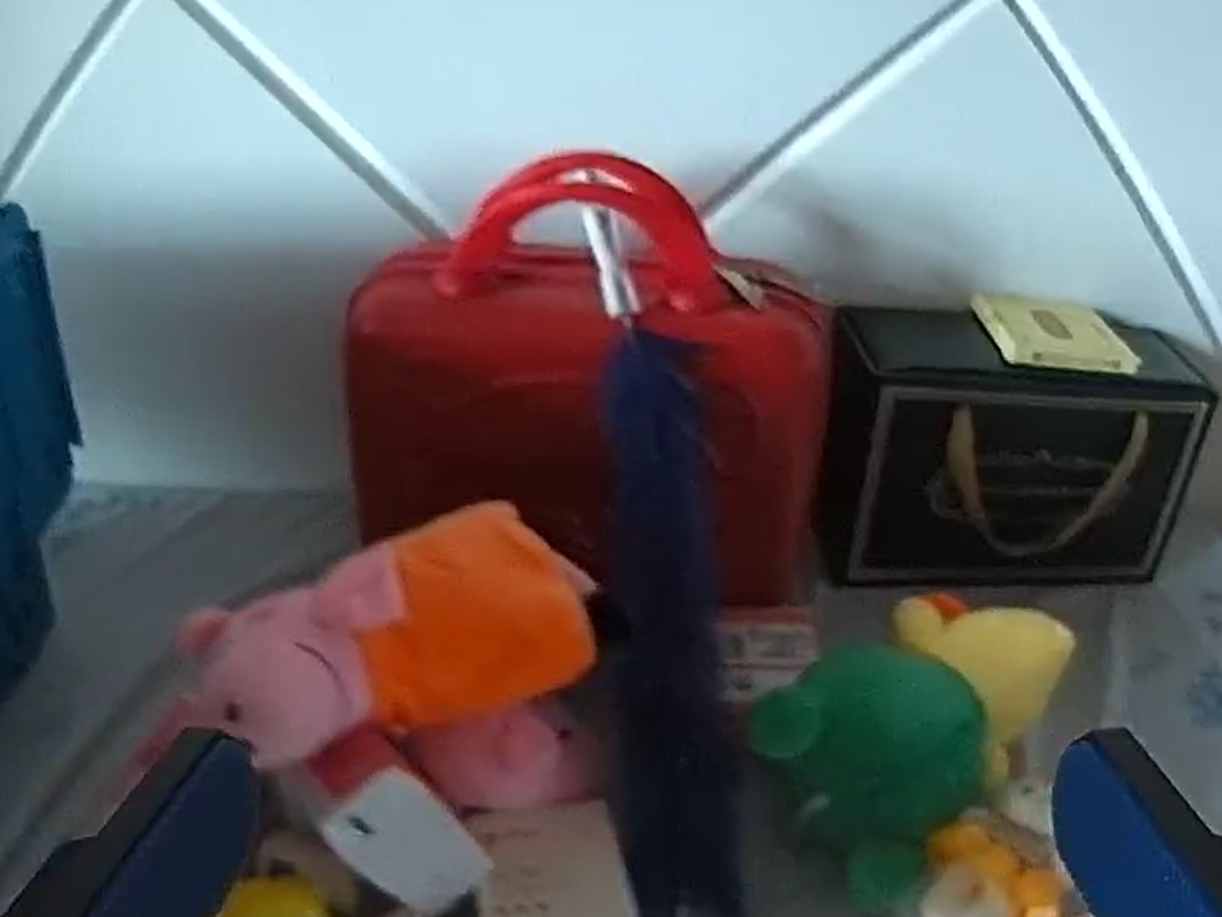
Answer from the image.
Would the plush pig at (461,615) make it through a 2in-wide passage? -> no
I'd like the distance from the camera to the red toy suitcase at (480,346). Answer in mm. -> about 542mm
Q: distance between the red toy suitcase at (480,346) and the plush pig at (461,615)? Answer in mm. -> about 182mm
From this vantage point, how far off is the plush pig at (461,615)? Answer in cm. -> about 41.6cm
